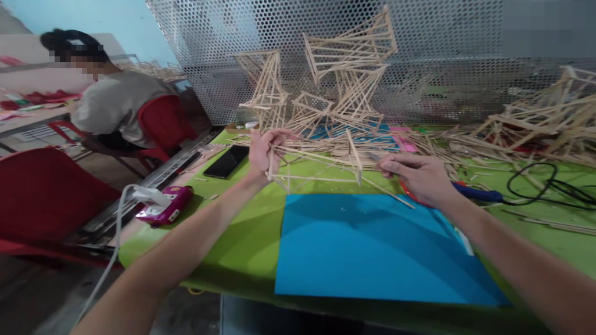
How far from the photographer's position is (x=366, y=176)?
0.443 metres

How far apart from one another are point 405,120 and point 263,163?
0.612 meters

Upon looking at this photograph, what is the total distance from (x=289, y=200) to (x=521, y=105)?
71.4 centimetres

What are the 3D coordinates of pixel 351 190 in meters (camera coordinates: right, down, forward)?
(0.120, 0.067, 0.422)

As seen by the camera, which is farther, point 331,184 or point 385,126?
point 385,126

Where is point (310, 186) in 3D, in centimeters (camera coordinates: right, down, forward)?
(2.8, 5.9, 43.0)

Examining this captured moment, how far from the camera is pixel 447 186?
0.284 metres

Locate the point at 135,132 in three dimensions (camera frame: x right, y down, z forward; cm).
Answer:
(-106.7, -30.4, 114.9)

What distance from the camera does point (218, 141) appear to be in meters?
0.625

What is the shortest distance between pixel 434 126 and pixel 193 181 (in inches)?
31.35

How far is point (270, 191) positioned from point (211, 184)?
0.157 m

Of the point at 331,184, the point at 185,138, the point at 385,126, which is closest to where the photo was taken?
the point at 331,184

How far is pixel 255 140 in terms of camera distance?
0.292 m

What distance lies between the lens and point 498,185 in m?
0.412

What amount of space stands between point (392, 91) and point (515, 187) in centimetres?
53.9

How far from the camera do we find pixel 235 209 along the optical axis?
318 millimetres

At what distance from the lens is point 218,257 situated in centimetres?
31.1

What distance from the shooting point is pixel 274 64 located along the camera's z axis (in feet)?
1.446

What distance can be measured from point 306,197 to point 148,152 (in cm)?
146.8

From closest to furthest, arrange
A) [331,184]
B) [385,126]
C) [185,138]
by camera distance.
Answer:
[331,184] → [385,126] → [185,138]

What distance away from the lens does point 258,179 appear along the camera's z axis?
1.037 feet

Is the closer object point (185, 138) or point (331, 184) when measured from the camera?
point (331, 184)
